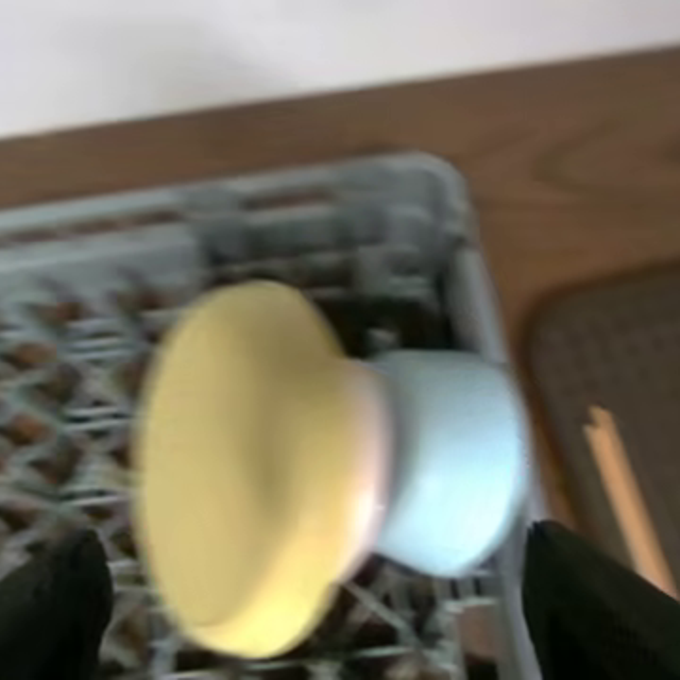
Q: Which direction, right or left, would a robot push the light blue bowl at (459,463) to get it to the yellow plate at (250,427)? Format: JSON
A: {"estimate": "left"}
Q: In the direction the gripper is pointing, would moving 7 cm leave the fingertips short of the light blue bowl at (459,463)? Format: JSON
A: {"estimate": true}
